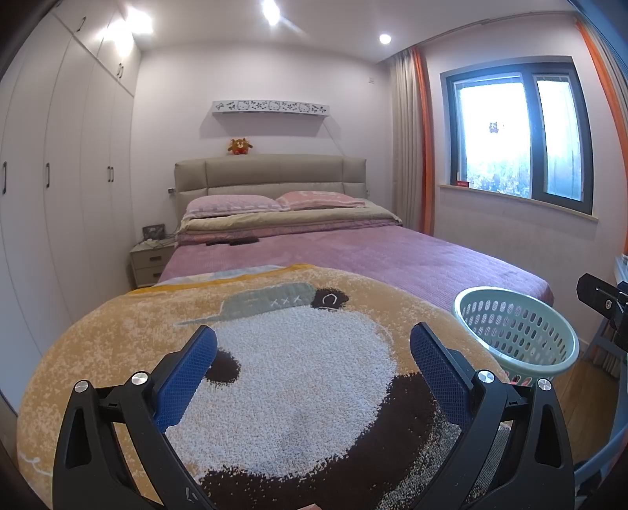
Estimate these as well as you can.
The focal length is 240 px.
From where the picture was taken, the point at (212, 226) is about 1.42 metres away.
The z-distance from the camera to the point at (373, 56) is 2.06 metres.
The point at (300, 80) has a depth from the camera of 2.01 metres.
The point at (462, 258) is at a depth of 1.12 metres.
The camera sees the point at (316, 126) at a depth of 2.24 metres.
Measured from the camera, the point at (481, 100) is 1.49 metres away.
